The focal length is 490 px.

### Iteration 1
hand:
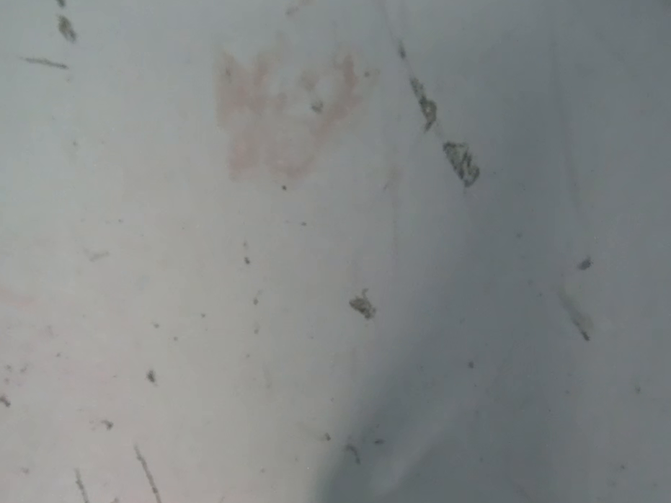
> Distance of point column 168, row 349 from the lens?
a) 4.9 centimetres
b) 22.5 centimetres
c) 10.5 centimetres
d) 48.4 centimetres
c)
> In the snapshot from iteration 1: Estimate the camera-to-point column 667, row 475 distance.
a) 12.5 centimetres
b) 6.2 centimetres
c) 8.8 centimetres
c)

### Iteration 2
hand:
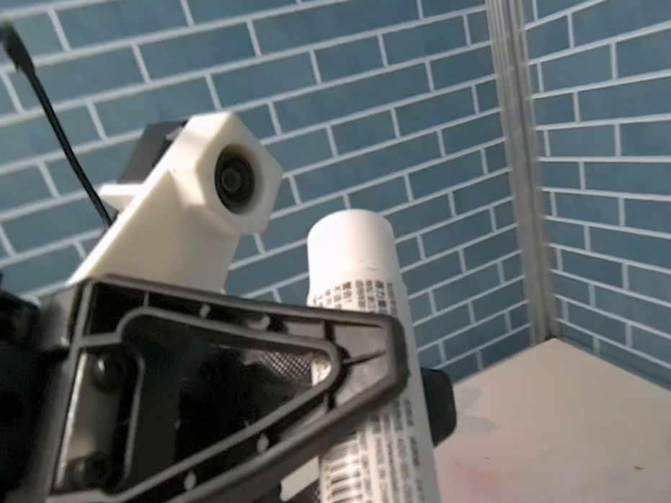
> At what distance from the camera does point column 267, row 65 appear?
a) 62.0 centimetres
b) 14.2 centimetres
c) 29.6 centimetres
a)

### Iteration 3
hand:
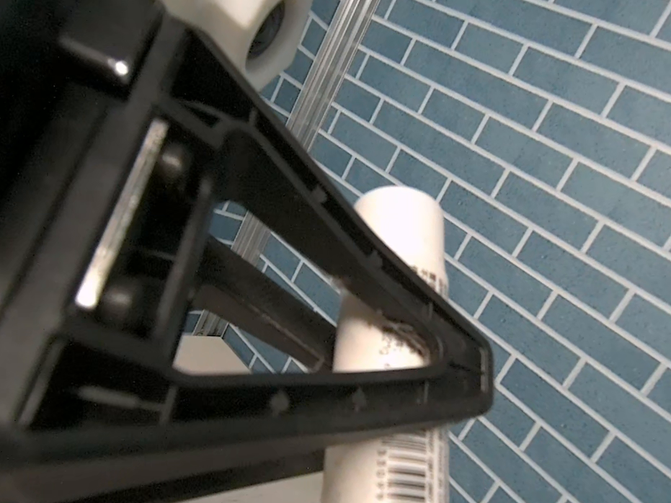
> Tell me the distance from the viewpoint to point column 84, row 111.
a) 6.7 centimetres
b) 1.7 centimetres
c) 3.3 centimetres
a)
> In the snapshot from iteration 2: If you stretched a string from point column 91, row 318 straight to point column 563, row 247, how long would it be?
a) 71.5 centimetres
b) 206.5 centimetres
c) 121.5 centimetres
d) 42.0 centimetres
a)
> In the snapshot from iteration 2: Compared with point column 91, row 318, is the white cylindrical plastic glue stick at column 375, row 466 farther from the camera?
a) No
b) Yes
a)
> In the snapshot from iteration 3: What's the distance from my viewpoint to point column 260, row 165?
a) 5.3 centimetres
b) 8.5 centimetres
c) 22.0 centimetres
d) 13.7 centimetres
b)
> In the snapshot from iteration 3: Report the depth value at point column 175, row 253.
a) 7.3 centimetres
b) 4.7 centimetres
a)
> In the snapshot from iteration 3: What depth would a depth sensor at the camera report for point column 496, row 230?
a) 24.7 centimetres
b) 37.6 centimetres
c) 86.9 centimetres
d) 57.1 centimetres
d)
